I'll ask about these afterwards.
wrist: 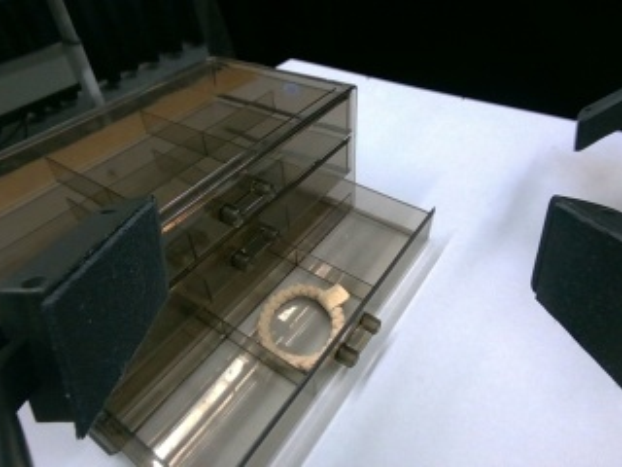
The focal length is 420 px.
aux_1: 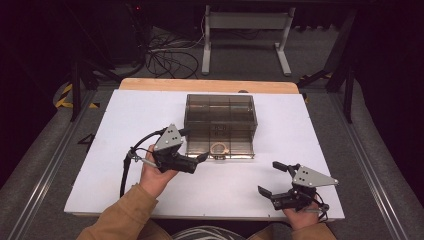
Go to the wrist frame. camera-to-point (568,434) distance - 207 millimetres
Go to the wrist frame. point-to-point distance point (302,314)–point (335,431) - 76 millimetres
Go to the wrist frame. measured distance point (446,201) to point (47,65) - 1853 millimetres
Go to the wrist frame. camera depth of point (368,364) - 245 millimetres
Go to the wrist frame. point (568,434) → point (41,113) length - 2204 millimetres
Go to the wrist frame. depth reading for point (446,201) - 350 millimetres
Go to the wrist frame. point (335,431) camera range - 218 millimetres
